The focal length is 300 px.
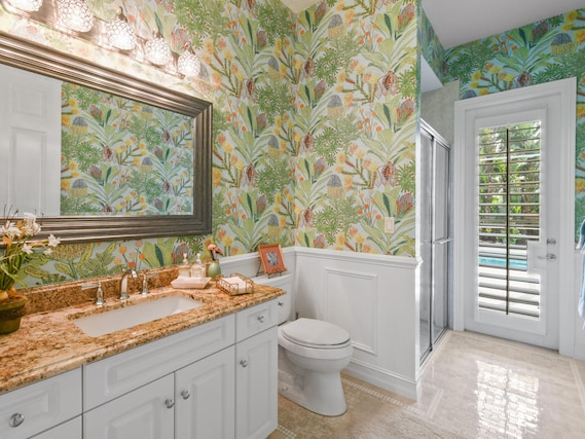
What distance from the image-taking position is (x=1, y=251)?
115 cm

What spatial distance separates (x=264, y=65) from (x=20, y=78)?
1.60 meters

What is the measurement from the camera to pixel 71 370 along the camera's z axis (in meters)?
0.87

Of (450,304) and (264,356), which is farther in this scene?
(450,304)

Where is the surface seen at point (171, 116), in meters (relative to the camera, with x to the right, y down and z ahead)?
(-0.72, -0.60, 1.73)

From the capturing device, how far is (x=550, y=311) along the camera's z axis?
290 centimetres

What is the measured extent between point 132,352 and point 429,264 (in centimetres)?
241

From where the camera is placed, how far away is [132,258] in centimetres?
156

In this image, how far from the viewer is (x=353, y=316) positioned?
2.41 metres

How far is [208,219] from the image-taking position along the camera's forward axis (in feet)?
6.30

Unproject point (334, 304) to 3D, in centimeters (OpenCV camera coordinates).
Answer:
(34, 70, 250)

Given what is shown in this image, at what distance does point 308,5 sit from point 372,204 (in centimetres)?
181

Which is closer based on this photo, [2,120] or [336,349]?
[2,120]

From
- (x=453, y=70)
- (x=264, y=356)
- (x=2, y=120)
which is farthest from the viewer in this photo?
(x=453, y=70)

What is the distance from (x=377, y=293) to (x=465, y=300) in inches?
63.1

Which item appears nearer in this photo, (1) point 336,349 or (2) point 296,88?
(1) point 336,349

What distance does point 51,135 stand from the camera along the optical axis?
1275 mm

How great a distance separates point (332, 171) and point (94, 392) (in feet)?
6.80

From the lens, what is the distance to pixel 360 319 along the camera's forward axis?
2.38m

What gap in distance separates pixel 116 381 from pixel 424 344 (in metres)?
2.52

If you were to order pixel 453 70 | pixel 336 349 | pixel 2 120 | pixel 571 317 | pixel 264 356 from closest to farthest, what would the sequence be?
1. pixel 2 120
2. pixel 264 356
3. pixel 336 349
4. pixel 571 317
5. pixel 453 70

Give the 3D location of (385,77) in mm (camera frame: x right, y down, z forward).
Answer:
(672, -1037, 2226)

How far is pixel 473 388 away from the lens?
2.26 metres
